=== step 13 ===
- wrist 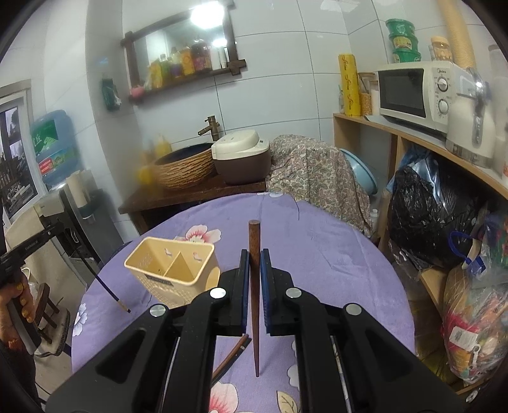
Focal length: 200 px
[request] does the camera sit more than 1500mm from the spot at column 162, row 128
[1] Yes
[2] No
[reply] 2
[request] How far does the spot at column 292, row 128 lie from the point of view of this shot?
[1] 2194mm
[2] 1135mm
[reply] 2
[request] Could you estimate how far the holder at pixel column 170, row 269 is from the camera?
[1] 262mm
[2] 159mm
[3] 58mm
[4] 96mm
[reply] 1
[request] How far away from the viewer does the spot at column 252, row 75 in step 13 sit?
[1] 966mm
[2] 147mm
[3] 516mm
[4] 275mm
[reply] 1
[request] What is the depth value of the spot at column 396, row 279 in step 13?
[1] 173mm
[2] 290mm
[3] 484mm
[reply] 2
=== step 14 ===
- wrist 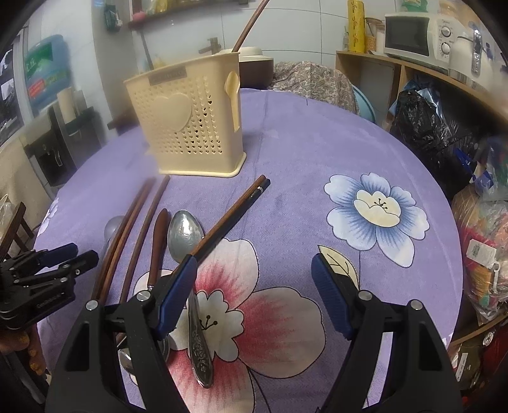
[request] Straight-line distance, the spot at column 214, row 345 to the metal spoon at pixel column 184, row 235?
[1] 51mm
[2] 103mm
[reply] 2
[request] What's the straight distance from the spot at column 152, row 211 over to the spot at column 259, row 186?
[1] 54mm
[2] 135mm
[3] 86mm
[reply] 2
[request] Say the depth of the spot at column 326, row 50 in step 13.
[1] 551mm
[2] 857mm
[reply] 2
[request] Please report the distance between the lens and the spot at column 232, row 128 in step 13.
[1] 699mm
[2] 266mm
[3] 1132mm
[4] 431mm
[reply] 3
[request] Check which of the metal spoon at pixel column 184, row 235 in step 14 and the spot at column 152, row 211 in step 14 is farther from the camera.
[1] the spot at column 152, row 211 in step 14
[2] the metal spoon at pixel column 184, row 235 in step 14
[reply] 1
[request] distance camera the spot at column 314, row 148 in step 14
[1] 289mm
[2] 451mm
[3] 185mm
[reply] 1
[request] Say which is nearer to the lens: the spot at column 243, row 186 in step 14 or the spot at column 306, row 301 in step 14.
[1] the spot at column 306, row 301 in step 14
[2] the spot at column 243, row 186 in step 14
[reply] 1
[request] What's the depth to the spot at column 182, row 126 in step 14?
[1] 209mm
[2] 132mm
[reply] 1
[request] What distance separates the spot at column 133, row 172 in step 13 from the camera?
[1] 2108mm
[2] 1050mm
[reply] 2
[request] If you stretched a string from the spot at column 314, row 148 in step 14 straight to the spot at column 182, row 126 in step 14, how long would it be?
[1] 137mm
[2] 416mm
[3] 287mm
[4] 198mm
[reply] 4
